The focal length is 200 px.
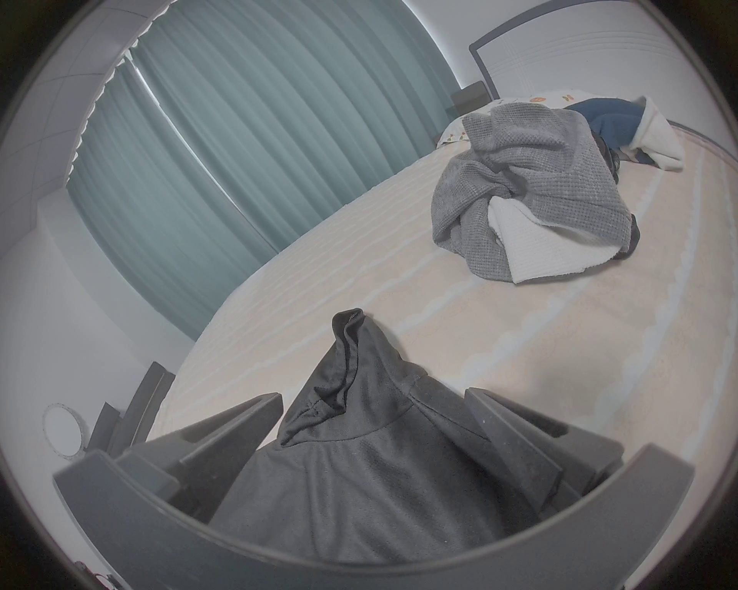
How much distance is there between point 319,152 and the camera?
104.3 centimetres

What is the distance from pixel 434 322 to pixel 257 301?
24.33 inches

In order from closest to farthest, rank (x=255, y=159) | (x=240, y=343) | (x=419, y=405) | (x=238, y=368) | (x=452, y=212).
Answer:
(x=419, y=405)
(x=452, y=212)
(x=238, y=368)
(x=240, y=343)
(x=255, y=159)

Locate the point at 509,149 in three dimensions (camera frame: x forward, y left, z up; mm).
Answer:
(140, -137, 140)

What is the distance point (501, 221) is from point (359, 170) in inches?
48.20

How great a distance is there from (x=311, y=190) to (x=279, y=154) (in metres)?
0.312

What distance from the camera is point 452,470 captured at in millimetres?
87

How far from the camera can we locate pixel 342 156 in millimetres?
1075

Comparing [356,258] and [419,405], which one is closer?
[419,405]

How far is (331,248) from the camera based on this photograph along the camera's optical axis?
54.6cm

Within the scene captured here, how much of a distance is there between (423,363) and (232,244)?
65.05 inches

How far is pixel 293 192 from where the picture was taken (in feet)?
3.821

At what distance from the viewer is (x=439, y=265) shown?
0.235 metres

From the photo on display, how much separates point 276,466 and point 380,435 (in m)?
0.115

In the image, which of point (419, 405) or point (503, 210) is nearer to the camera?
point (419, 405)

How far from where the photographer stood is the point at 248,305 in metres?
0.666

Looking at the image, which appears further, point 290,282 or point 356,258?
point 290,282

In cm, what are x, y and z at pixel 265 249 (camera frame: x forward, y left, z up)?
(137.7, 77.7, 33.6)

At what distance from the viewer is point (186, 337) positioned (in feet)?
5.785

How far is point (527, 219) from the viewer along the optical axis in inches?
5.42

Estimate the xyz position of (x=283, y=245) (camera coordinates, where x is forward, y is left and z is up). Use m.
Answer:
(1.370, 0.621, 0.358)

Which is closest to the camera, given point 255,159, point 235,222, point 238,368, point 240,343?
point 238,368

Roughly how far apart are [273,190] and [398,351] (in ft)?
4.506
